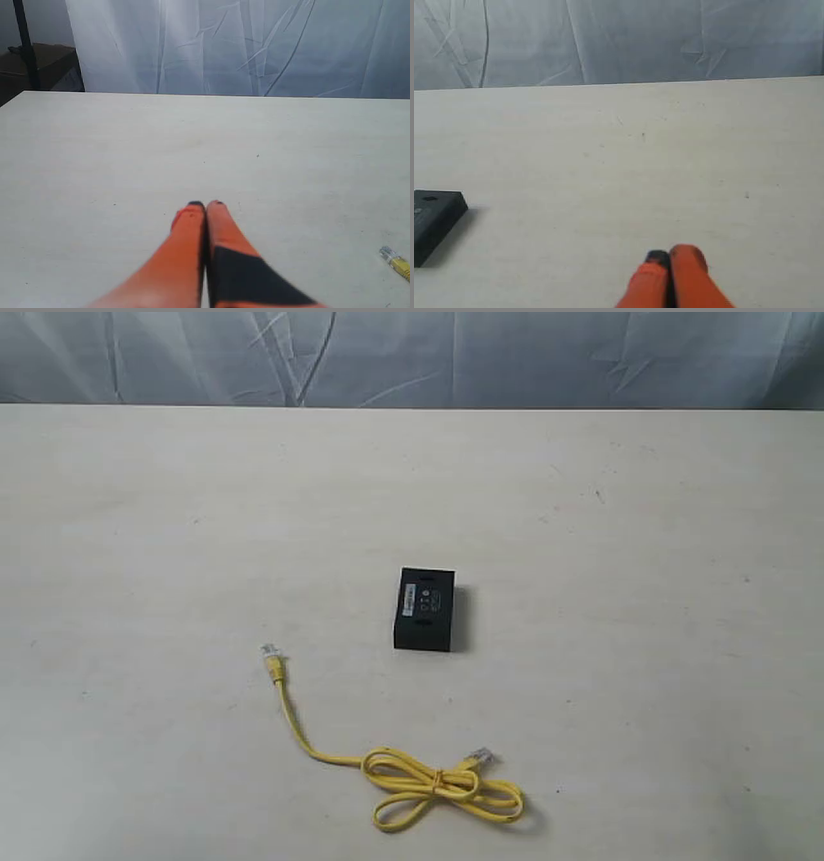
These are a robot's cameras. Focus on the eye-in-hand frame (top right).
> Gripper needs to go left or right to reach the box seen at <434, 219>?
left
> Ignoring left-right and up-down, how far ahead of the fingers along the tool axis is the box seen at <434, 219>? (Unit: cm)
23.8cm
